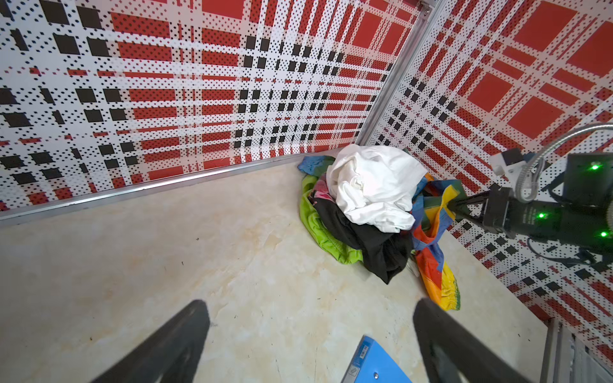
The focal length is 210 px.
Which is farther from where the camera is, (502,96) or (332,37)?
(502,96)

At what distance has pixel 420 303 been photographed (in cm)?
8.7

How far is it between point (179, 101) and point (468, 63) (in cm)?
71.7

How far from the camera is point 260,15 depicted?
0.387 m

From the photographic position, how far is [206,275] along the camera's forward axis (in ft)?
1.210

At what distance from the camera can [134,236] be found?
37.3cm

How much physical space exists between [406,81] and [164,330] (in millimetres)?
827

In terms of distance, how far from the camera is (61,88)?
0.304 metres

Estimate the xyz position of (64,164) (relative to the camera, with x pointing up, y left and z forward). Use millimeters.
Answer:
(40, 428, 371)

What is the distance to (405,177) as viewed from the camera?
0.488 meters

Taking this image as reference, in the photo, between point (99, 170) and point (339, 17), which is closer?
point (99, 170)

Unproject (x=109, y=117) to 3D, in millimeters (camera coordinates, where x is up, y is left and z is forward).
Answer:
(114, 341, 362)

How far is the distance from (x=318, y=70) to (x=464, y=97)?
1.368 feet

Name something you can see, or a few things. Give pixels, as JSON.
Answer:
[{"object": "ribbed silver conduit", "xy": [530, 176]}]

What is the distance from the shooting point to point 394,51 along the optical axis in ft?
2.153

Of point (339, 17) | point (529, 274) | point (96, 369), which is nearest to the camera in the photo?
point (96, 369)

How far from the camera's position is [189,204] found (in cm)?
44.8

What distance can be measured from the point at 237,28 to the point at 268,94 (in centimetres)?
15.1
